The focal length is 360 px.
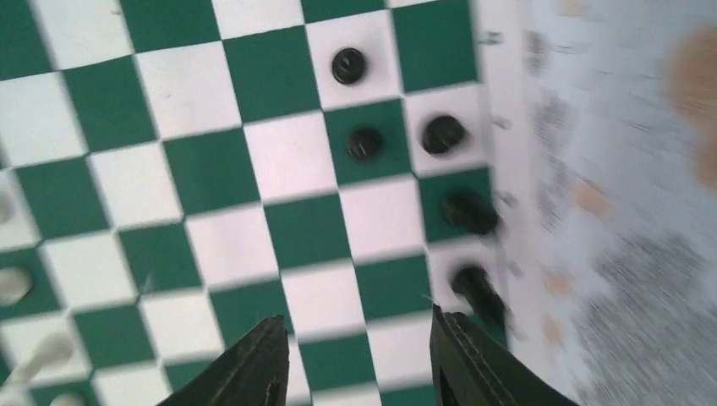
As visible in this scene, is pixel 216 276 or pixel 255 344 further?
pixel 216 276

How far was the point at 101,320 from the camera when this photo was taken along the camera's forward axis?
18.3cm

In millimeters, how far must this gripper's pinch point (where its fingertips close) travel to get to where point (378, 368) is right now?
115

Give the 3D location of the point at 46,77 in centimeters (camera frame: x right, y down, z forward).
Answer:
(-13.7, -5.6, 15.7)

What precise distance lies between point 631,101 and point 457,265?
0.371ft

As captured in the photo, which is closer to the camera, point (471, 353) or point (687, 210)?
point (471, 353)

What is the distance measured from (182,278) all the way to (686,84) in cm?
26.0

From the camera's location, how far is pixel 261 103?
16.3 centimetres

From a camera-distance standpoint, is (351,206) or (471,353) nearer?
(471,353)

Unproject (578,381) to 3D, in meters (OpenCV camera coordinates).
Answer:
(0.124, 0.099, 0.204)

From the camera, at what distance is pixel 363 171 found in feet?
0.564

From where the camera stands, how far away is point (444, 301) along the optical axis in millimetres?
189

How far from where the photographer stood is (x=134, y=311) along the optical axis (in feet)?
0.601

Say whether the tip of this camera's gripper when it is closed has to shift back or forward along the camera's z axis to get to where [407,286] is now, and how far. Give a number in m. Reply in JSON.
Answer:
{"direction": "forward", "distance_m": 0.091}

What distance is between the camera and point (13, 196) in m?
0.168

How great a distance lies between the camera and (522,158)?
0.174 meters

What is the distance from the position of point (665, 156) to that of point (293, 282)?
7.65 inches

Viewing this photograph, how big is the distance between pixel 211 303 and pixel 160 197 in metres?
0.058

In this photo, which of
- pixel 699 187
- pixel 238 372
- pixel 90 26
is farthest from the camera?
pixel 699 187

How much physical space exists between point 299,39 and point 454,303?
14.8 cm

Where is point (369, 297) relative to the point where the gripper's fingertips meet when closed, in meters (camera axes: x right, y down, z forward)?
(0.003, 0.013, 0.091)

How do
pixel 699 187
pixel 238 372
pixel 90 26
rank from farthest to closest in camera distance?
pixel 699 187
pixel 90 26
pixel 238 372

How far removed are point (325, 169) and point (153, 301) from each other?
11.0cm

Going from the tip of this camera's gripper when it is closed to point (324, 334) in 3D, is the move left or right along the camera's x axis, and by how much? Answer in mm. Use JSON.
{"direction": "left", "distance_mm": 21}

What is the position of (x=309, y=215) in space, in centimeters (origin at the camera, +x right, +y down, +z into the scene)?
(-2.5, 0.4, 17.6)

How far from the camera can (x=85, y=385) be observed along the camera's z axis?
191mm

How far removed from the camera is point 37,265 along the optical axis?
0.577 feet
